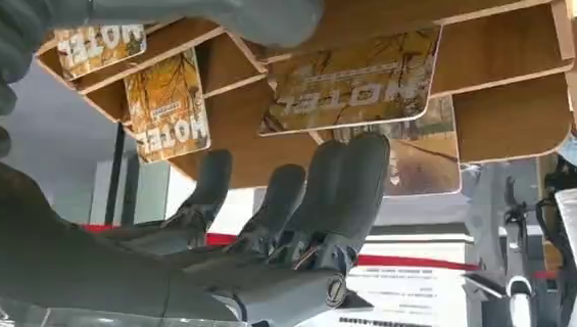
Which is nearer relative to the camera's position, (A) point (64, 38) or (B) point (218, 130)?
(A) point (64, 38)

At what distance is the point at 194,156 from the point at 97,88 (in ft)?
0.213

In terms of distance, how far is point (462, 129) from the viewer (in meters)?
0.168

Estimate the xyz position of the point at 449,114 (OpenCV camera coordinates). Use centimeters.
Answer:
(5.9, -1.8, 15.9)

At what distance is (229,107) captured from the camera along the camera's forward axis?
25.0 cm

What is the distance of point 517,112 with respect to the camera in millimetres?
156

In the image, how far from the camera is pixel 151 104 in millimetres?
216

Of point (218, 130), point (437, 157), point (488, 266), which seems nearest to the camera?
point (437, 157)

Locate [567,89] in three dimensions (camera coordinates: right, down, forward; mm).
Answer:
(95, -25, 145)

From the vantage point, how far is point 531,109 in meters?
0.152

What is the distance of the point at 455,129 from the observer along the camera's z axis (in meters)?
0.169

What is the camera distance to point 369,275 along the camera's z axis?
20.895 feet

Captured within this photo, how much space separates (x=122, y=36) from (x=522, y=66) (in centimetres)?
13.9

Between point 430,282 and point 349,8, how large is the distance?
247.80 inches

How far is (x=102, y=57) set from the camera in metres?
0.178

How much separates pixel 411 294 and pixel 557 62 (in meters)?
6.390

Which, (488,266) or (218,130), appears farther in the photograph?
(488,266)

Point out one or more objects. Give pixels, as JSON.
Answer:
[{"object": "hotel card", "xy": [352, 82]}]
